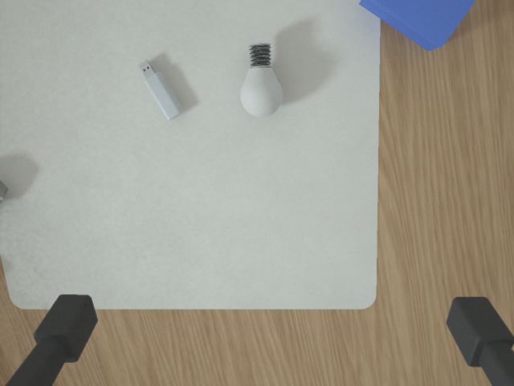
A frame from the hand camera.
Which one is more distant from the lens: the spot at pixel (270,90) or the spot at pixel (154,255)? the spot at pixel (154,255)
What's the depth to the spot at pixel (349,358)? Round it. 36 centimetres
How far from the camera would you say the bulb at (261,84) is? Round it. 28 centimetres
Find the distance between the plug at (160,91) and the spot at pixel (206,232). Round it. 12 centimetres
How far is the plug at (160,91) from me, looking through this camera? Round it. 31 centimetres
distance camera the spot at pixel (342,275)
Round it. 34 centimetres
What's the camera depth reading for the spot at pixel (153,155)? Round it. 33 centimetres
